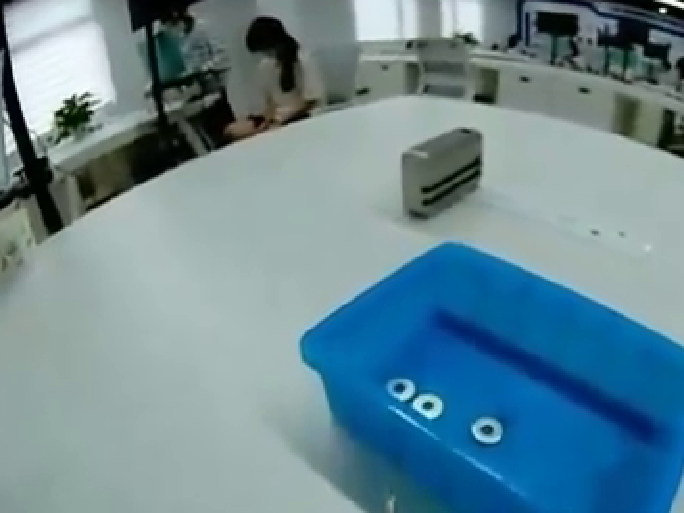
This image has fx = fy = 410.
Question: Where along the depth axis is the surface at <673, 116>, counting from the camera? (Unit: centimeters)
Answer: Close to 296.6 centimeters.

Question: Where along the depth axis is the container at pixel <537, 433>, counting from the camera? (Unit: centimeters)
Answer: Close to 17.1 centimeters.

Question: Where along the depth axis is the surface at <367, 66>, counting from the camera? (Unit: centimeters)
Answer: Close to 302.7 centimeters.

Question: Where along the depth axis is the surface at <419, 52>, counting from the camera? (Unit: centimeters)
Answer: Close to 263.9 centimeters.

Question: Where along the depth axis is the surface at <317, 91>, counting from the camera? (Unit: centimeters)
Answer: Close to 208.7 centimeters.

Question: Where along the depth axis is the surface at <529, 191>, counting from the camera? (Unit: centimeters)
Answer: Close to 43.2 centimeters.

